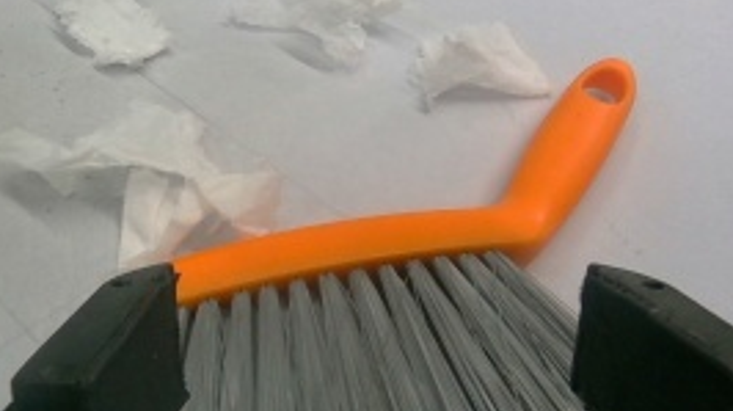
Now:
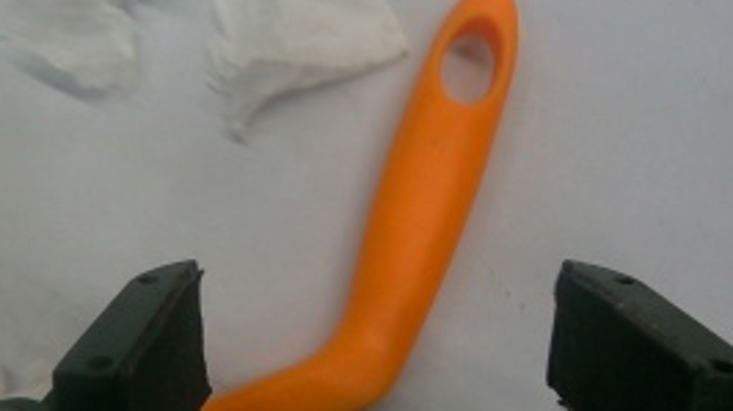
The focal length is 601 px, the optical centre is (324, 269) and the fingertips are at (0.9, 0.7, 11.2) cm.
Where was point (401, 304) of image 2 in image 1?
[553, 199]
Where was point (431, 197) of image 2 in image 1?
[574, 144]
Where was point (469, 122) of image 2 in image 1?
[605, 113]
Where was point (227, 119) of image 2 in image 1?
[417, 100]
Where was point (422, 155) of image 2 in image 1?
[568, 122]
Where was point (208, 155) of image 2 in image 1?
[399, 115]
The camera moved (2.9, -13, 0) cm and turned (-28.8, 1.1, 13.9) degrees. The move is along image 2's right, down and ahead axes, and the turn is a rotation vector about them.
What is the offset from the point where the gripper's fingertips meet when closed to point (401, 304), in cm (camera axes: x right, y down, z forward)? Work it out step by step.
Same point in image 1: (553, 199)
Lens distortion: small
With the camera's turn undone = (553, 199) rotated by (28.8, -1.1, -13.9) degrees = (523, -226)
Disparity in y = -226 - 304 = -530 px
Pixels from centre = -226 - 269 = -495 px
Depth = (focal length × move down - pixels from centre × move ahead) / disparity = (601 × (-13) - (-495) × 0) / (-530) = (-7813 - 0) / (-530) = -7813 / (-530) = 14.7 cm
Right of the camera = (x - centre x) × depth / focal length = (401 - 324) × 14.7 / 601 = 1.9 cm
Down from the camera = (y - centre y) × depth / focal length = (304 - 269) × 14.7 / 601 = 0.9 cm
Offset = (right, down, depth) - fingertips = (1.9, 0.9, 14.7) - (0.9, 0.7, 11.2) = (1.0, 0.2, 3.5) cm
Between the fingers? no
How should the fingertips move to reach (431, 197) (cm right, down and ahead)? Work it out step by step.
Same point in image 1: (574, 144)
Lens distortion: small
With the camera's turn undone = (574, 144) rotated by (28.8, -1.1, -13.9) degrees = (545, -323)
Disparity in y = -323 - 197 = -520 px
Pixels from centre = -323 - 269 = -592 px
Depth = (focal length × move down - pixels from centre × move ahead) / disparity = (601 × (-13) - (-592) × 0) / (-520) = (-7813 - 0) / (-520) = -7813 / (-520) = 15.0 cm
Right of the camera = (x - centre x) × depth / focal length = (431 - 324) × 15.0 / 601 = 2.7 cm
Down from the camera = (y - centre y) × depth / focal length = (197 - 269) × 15.0 / 601 = -1.8 cm
Offset = (right, down, depth) - fingertips = (2.7, -1.8, 15.0) - (0.9, 0.7, 11.2) = (1.8, -2.5, 3.8) cm
Between the fingers? no
